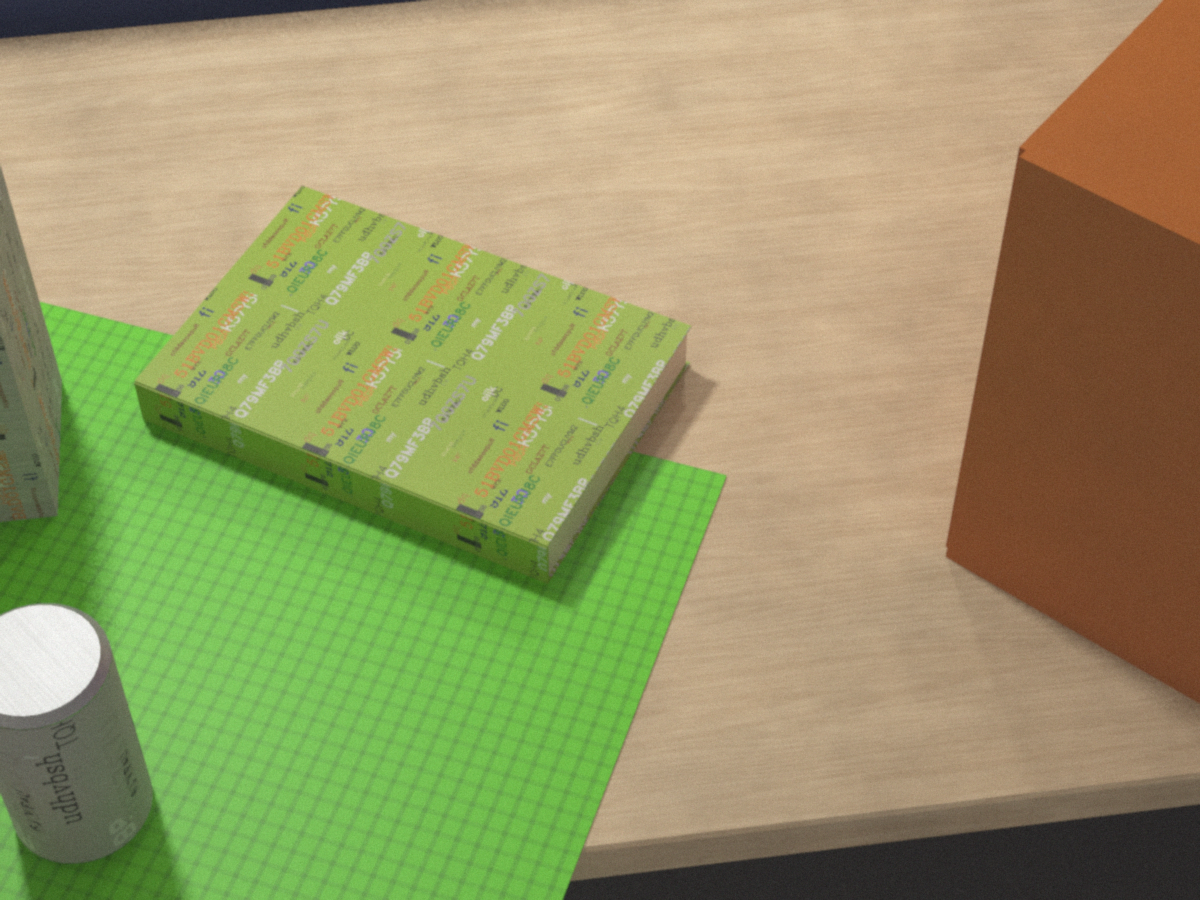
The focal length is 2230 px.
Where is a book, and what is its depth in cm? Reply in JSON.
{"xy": [419, 379], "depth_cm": 119.2}
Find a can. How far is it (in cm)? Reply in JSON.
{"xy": [67, 737], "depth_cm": 96.0}
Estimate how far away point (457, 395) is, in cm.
118.4
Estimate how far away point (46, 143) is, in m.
1.361
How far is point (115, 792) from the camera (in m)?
1.010
